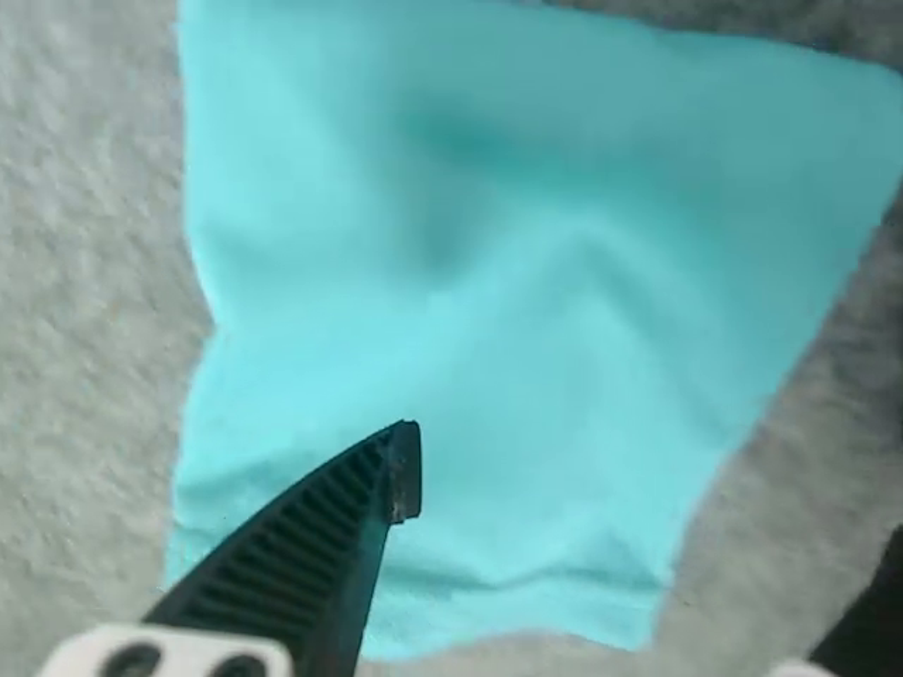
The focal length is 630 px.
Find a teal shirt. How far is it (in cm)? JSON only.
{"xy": [494, 281], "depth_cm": 17.2}
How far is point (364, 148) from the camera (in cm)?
16.4
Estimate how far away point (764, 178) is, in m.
0.158
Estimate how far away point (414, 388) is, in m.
0.185
